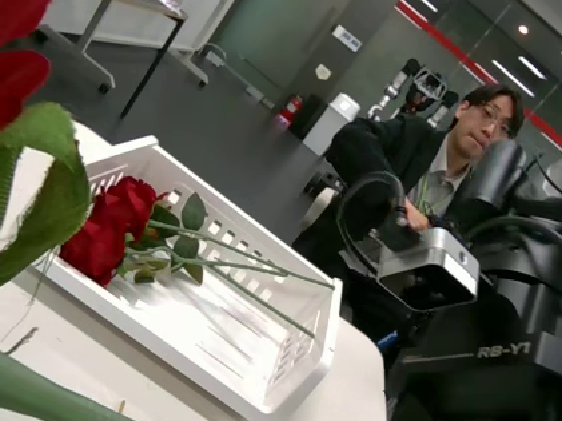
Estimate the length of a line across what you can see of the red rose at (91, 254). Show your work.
Real span: about 6.2 cm
Endpoints: (81, 272), (111, 224)
Apparent span = sqrt((111 - 81)^2 + (272 - 224)^2) = 57 px
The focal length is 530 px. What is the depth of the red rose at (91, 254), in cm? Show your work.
Depth = focal length * real span / apparent span = 530 * 6.2 / 57 = 57.6 cm
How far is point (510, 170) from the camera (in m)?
0.39
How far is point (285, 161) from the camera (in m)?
4.76
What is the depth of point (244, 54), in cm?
575.7
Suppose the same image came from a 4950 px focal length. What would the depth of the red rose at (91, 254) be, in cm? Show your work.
Depth = focal length * real span / apparent span = 4950 * 6.2 / 57 = 538.4 cm
